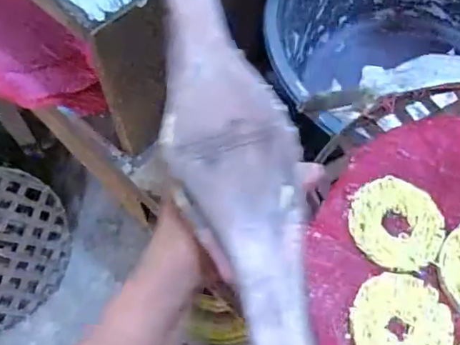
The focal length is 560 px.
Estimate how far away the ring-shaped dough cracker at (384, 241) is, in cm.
47.6
